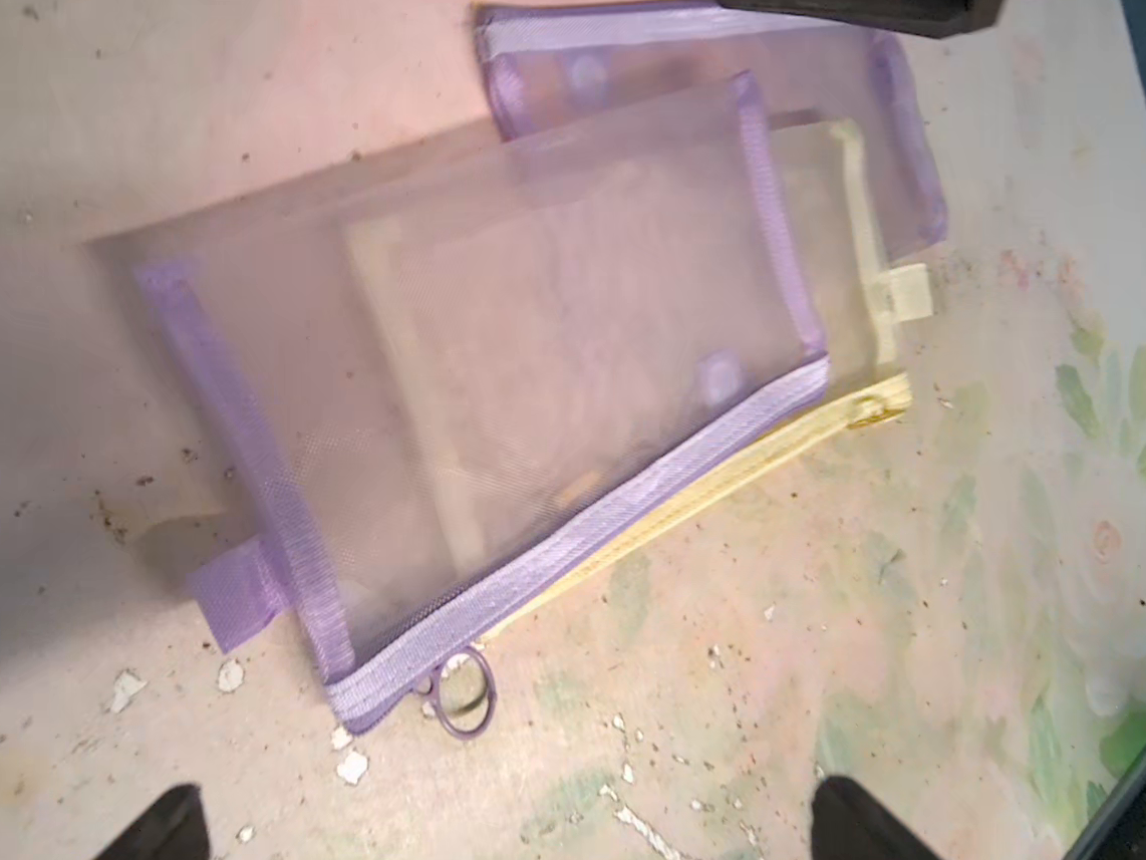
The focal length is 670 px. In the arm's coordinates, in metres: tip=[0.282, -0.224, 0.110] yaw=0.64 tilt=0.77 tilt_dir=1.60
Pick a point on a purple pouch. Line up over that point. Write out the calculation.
Purple pouch: pixel (481, 349)
Where the gripper would land: (336, 659)
Gap right in the picture ≈ 0.040 m
Gap up in the picture ≈ 0.080 m
Picture right, in the arm's axes = (cos(yaw), sin(yaw)) = (cos(0.64), sin(0.64)) = (0.802, 0.597)
Picture up, in the arm's axes = (-sin(yaw), cos(yaw)) = (-0.597, 0.802)
Move = gap right · picture right + gap up · picture up = 0.040 · (0.802, 0.597) + 0.080 · (-0.597, 0.802) = (-0.016, 0.088) m
Target = tip + move = (0.282, -0.224) + (-0.016, 0.088) = (0.266, -0.136) m
Length of the move = √((-0.016)² + 0.088²) = 0.089 m
Already lined up (within 0.02 m)? 0.089 ≥ 0.02, so no
